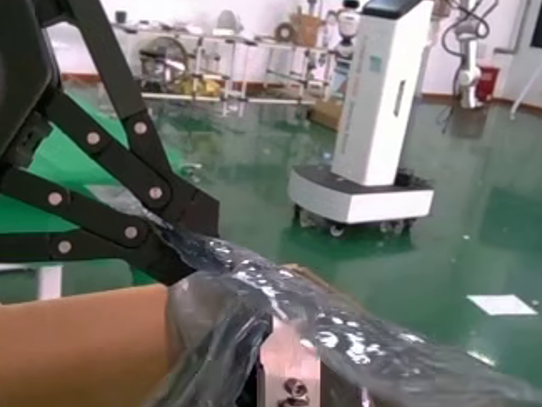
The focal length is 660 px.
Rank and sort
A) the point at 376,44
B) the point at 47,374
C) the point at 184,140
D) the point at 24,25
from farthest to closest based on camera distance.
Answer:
the point at 184,140 > the point at 376,44 > the point at 47,374 > the point at 24,25

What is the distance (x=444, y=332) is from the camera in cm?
244.1

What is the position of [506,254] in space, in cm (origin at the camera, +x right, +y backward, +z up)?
(118.9, -333.1, -26.0)

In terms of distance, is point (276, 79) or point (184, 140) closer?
point (184, 140)

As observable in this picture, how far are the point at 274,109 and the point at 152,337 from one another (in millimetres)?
5834

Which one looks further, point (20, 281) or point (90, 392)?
point (20, 281)

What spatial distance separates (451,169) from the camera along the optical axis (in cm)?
488.6

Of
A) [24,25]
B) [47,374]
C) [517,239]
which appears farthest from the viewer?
[517,239]

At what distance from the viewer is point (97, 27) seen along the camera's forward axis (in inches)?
8.79

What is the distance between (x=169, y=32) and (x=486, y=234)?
3.557 meters

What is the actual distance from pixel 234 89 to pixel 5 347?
5927 mm

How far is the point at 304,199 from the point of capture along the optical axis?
3.247 meters

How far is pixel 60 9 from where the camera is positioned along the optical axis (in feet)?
0.747

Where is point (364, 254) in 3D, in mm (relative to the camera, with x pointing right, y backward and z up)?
(440, -3106, -243)

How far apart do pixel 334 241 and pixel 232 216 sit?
55.1 centimetres

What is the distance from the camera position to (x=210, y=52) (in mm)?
6152

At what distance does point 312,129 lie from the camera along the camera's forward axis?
223.78 inches

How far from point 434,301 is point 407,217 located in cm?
82.6

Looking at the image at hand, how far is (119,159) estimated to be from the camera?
0.732 feet

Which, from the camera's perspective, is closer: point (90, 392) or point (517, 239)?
point (90, 392)

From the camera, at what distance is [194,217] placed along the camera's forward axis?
22.3cm

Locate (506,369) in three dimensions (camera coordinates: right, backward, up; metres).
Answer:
(0.810, -2.240, -0.573)

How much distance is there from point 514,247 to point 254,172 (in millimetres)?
1647
